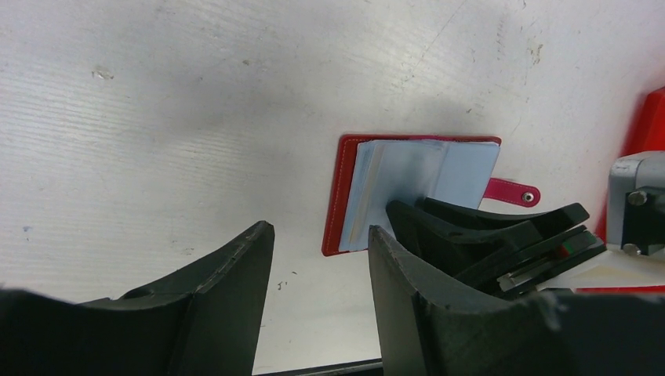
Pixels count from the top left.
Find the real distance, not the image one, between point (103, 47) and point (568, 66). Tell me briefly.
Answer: Approximately 35.3cm.
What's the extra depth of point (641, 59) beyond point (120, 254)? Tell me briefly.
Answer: 12.2cm.
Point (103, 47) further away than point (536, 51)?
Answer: no
